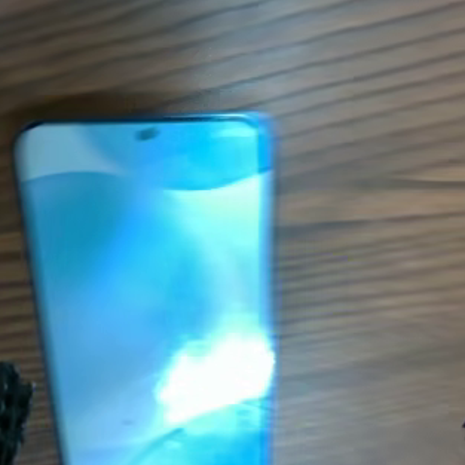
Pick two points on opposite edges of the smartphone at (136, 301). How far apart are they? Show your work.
Physical size ≈ 7.6 cm
Edge pixels: (36, 303), (271, 300)
Size in the image = √((271 - 36)² + (303 - 300)²) = 235 px
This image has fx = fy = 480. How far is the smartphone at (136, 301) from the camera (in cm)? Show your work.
Depth = focal length × physical size / size in the image = 480 × 7.6 / 235 = 15.5 cm
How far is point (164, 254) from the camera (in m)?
0.152
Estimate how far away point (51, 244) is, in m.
0.145
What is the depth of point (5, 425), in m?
0.090
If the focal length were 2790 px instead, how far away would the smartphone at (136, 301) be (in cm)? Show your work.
Depth = focal length × physical size / size in the image = 2790 × 7.6 / 235 = 90.2 cm
